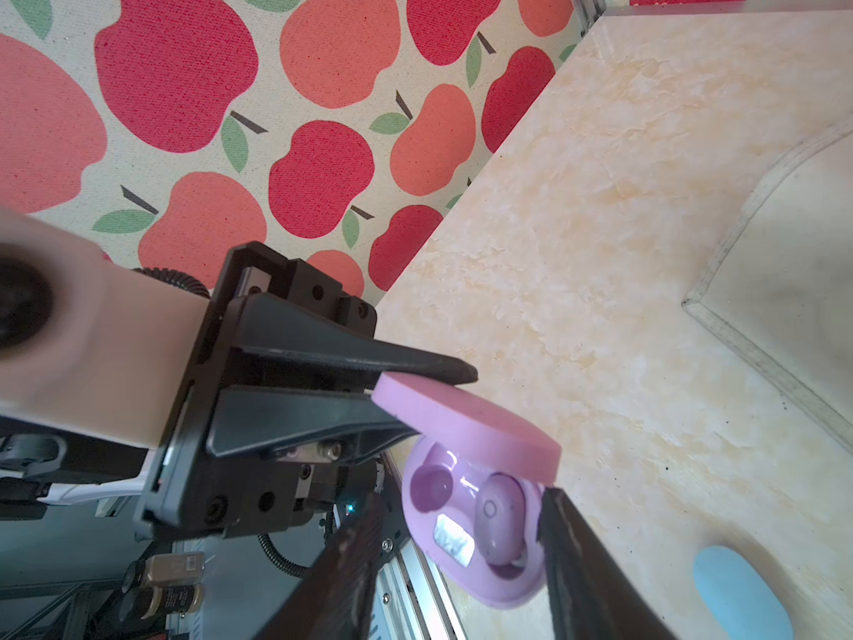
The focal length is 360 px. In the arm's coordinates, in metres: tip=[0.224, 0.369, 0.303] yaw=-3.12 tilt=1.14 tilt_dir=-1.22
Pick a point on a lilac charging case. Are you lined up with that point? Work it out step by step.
Lilac charging case: pixel (463, 558)
Going straight down, the gripper lands at: (474, 514)
Gap right in the image ~ -0.008 m
Gap up in the image ~ -0.010 m
Image right, in the arm's axes = (cos(yaw), sin(yaw)) = (cos(-3.12), sin(-3.12)) = (-1.000, -0.022)
Image up, in the arm's axes = (-sin(yaw), cos(yaw)) = (0.022, -1.000)
Move = gap right * image right + gap up * image up = -0.008 * (-1.000, -0.022) + (-0.010) * (0.022, -1.000) = (0.008, 0.010) m
New position = tip + move = (0.224, 0.369) + (0.008, 0.010) = (0.232, 0.379) m
Length of the move = sqrt(0.008**2 + 0.010**2) = 0.013 m
Lined up (within 0.02 m)? 0.013 < 0.02, so yes
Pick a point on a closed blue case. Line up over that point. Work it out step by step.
Closed blue case: pixel (740, 593)
Going straight down, the gripper lands at: (474, 514)
Gap right in the image ~ 0.044 m
Gap up in the image ~ -0.028 m
Image right, in the arm's axes = (cos(yaw), sin(yaw)) = (cos(-3.12), sin(-3.12)) = (-1.000, -0.022)
Image up, in the arm's axes = (-sin(yaw), cos(yaw)) = (0.022, -1.000)
Move = gap right * image right + gap up * image up = 0.044 * (-1.000, -0.022) + (-0.028) * (0.022, -1.000) = (-0.045, 0.027) m
New position = tip + move = (0.224, 0.369) + (-0.045, 0.027) = (0.179, 0.396) m
Length of the move = sqrt((-0.045)**2 + 0.027**2) = 0.052 m
Already lined up (within 0.02 m)? 0.052 >= 0.02, so no
